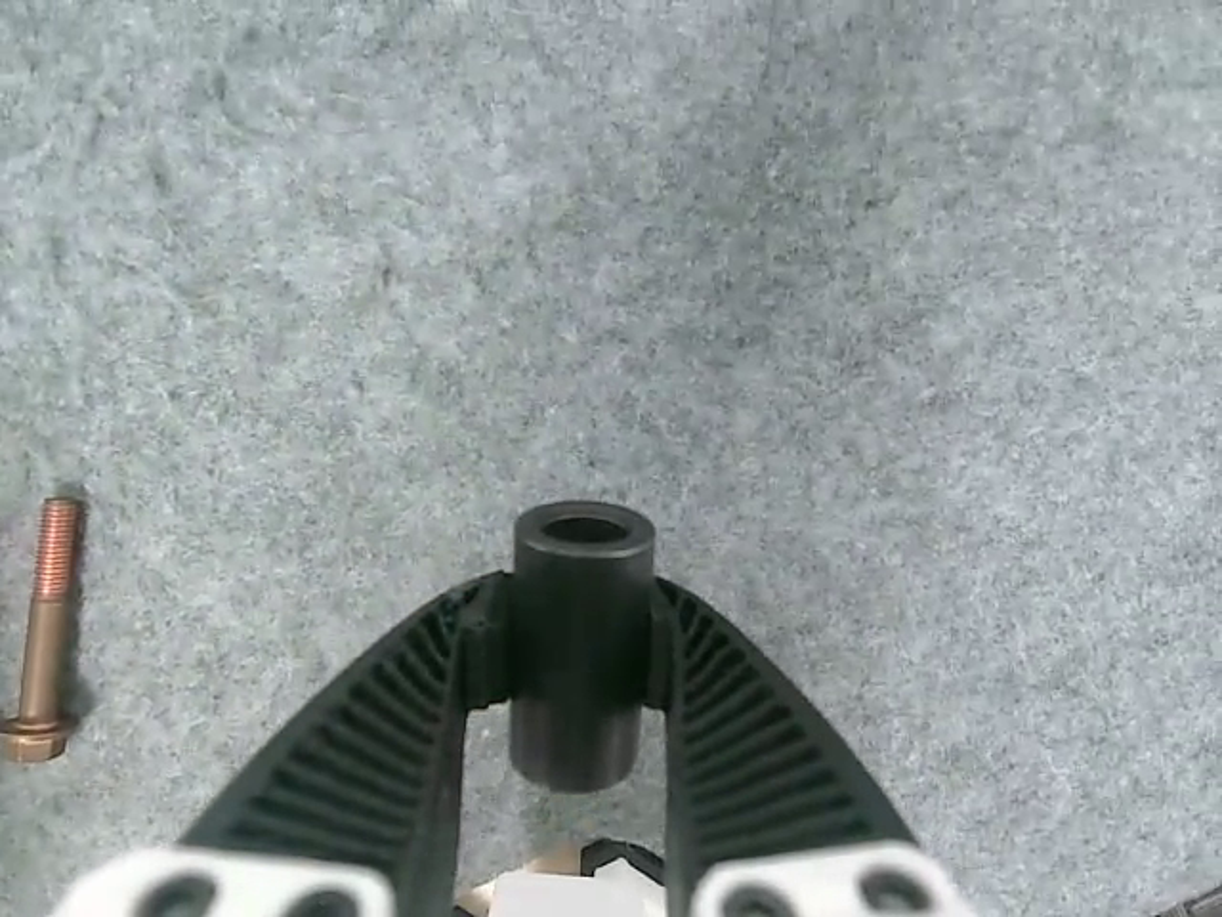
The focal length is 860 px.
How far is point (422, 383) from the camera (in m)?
0.257
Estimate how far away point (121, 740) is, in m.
0.259
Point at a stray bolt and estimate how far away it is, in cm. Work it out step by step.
Location: (44, 625)
Opposite edges: (35, 760), (50, 497)
Size in pixels = sqrt((50 - 35)^2 + (760 - 497)^2) = 263 px
True size ≈ 7.5 cm
Depth = focal length * true size / size in pixels = 860 * 7.5 / 263 = 24.5 cm
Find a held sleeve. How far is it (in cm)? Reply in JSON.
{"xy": [583, 575], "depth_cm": 11.6}
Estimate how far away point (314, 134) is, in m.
0.253
